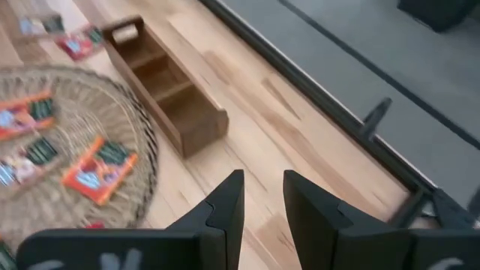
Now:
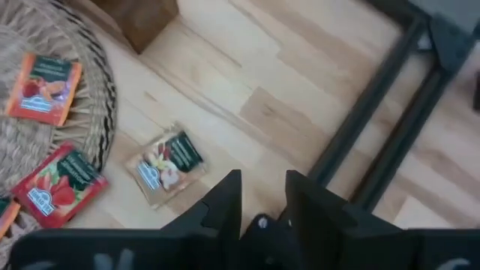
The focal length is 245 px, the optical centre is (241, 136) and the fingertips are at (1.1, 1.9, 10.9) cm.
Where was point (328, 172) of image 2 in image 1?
out of view
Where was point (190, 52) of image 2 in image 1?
[227, 168]
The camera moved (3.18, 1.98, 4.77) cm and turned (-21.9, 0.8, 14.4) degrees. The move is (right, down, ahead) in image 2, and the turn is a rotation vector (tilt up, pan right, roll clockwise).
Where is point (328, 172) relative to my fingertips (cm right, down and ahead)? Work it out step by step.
In image 1: out of view, so can't triangulate
Depth by eye ≈ 26.4 cm
Right of the camera = (x - centre x) × depth / focal length = (328 - 241) × 26.4 / 245 = 9.4 cm
Down from the camera = (y - centre y) × depth / focal length = (172 - 136) × 26.4 / 245 = 3.9 cm
From the fingertips = (right, down, depth) - fingertips = (9.4, 3.9, 26.4) - (1.1, 1.9, 10.9) = (8.3, 2.0, 15.5) cm
Is that point where the fingertips would close? no
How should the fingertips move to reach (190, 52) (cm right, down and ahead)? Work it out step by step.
In image 1: (227, 168)
Lens distortion: small
Corrected for the turn = (227, 168) rotated by (21.9, -0.8, -14.4) degrees = (220, 77)
Disparity in x = 220 - 190 = 30 px
Pixels from centre = 220 - 241 = -21 px
Depth = (focal length × move right - pixels from centre × move ahead) / disparity = (245 × 3.18 - (-21) × 4.77) / 30 = (779.1 - (-100.17)) / 30 = 879.27 / 30 = 29.3 cm
Right of the camera ≈ -6.1 cm
Down from the camera ≈ -10.2 cm
From the fingertips = (right, down, depth) - fingertips = (-6.1, -10.2, 29.3) - (1.1, 1.9, 10.9) = (-7.2, -12.1, 18.4) cm
Is that point where the fingertips would close? no
